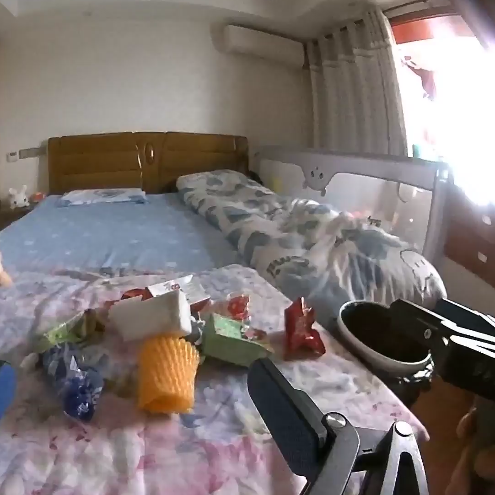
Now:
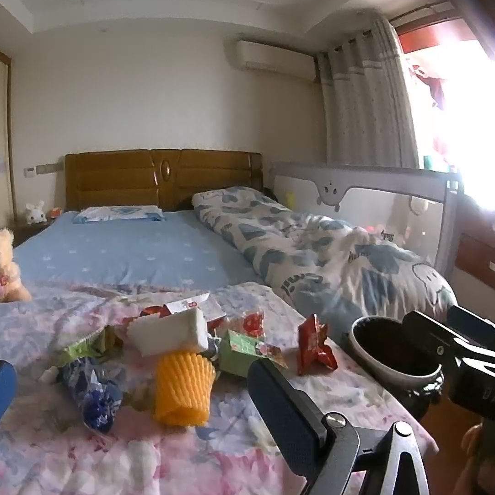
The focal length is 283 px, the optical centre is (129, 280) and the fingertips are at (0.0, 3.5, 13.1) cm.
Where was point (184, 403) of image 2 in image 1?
[167, 390]
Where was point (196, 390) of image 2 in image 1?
[180, 376]
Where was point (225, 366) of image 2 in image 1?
[209, 351]
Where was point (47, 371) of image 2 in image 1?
[27, 358]
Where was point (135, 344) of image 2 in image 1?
[117, 329]
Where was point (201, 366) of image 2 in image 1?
[184, 351]
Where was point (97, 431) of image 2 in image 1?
[78, 419]
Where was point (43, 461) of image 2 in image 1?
[25, 452]
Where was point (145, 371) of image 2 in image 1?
[128, 357]
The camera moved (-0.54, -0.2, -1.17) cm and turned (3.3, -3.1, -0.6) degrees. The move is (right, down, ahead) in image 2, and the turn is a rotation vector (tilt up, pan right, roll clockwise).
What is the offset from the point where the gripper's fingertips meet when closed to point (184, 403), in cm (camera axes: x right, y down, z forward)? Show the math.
Same point in image 1: (167, 390)
Lens distortion: too large to triangulate
Depth by eye ≈ 24.6 cm
Right of the camera ≈ 5.1 cm
Down from the camera ≈ 11.6 cm
Offset = (right, down, depth) - fingertips = (5.1, 11.6, 24.6) - (0.0, 3.5, 13.1) = (5.1, 8.1, 11.5) cm
If I closed now, would that point be between the fingertips? no
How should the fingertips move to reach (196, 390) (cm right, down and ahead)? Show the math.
Same point in image 1: (180, 376)
Lens distortion: small
Corrected for the turn = (180, 376) rotated by (-3.3, 3.1, 0.6) degrees = (196, 396)
Disparity in y = 396 - 390 = 6 px, too small to triangulate
Depth by eye ≈ 26.0 cm
Right of the camera ≈ 6.7 cm
Down from the camera ≈ 10.9 cm
Offset = (right, down, depth) - fingertips = (6.7, 10.9, 26.0) - (0.0, 3.5, 13.1) = (6.7, 7.4, 12.9) cm
If I closed now, would that point be between the fingertips? no
